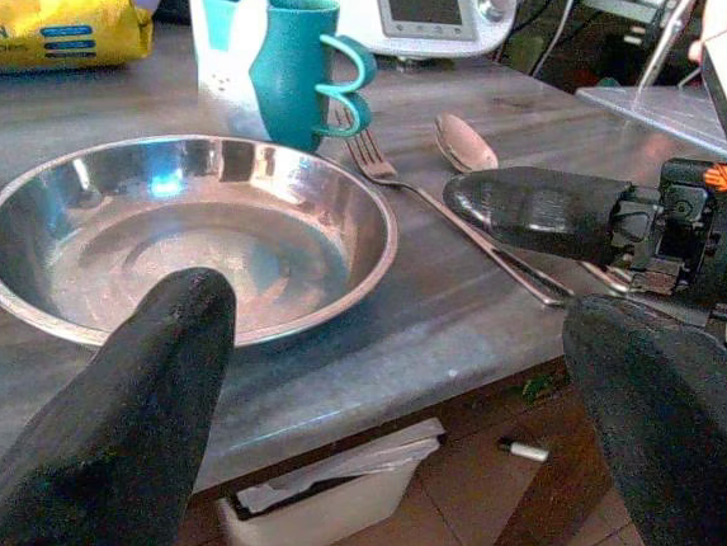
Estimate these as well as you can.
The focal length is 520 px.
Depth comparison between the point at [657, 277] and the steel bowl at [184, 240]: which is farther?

The steel bowl at [184, 240].

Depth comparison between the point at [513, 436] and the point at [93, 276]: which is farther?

The point at [513, 436].

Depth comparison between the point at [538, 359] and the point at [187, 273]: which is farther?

The point at [538, 359].

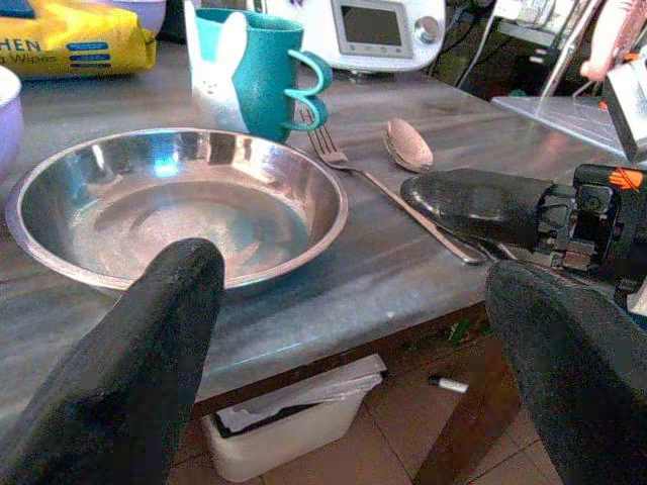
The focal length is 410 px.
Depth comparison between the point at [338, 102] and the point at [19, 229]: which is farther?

The point at [338, 102].

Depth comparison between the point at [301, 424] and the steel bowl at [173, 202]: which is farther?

The point at [301, 424].

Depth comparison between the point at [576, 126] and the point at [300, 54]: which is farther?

The point at [576, 126].

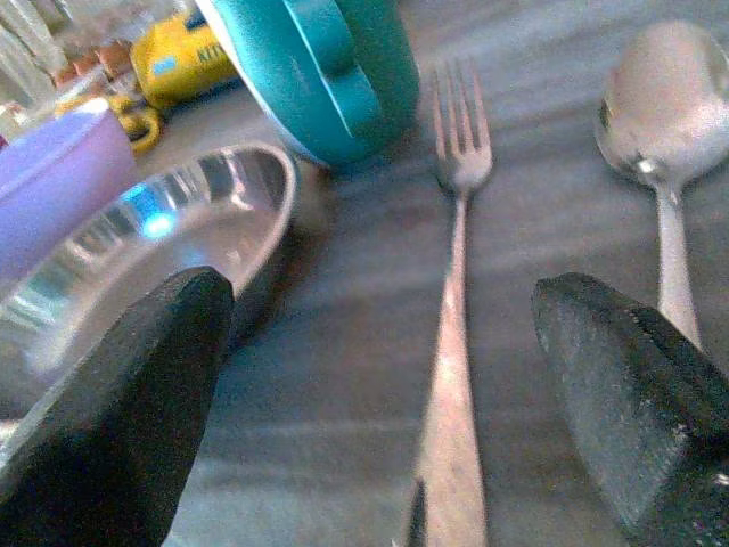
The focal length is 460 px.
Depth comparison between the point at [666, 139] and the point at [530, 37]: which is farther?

The point at [530, 37].

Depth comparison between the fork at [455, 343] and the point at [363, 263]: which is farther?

The point at [363, 263].

